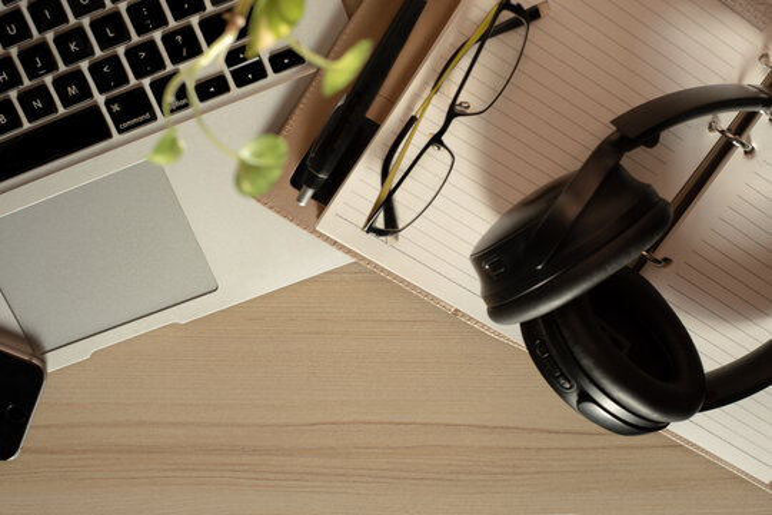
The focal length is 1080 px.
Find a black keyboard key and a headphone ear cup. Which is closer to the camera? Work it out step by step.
Black keyboard key: pixel (130, 109), depth ≈ 54.0 cm
Headphone ear cup: pixel (575, 256), depth ≈ 48.6 cm
Comparison: 48.6 < 54.0
Closer to the camera: headphone ear cup
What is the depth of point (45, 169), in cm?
55.0
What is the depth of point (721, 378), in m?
0.55
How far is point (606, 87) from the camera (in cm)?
57.7
